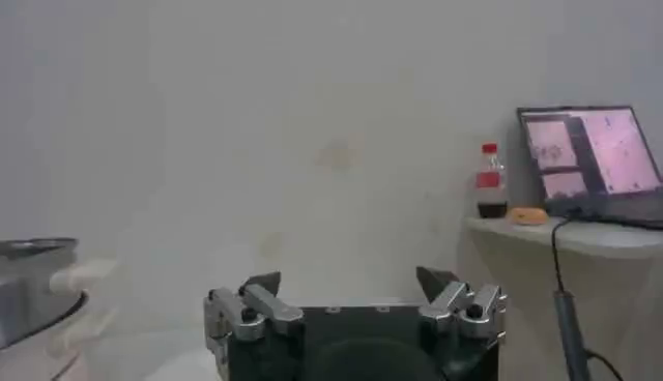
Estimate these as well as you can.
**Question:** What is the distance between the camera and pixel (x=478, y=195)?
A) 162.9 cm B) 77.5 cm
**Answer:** B

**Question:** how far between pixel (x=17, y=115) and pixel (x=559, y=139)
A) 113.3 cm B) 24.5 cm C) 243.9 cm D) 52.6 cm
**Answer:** A

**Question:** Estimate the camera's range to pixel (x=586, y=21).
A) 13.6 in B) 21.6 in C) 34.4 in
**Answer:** C

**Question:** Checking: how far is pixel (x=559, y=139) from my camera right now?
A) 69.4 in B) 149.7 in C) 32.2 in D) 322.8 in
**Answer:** C

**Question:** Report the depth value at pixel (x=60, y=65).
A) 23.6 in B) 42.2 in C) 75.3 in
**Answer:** A

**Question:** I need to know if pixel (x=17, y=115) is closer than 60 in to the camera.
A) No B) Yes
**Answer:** B

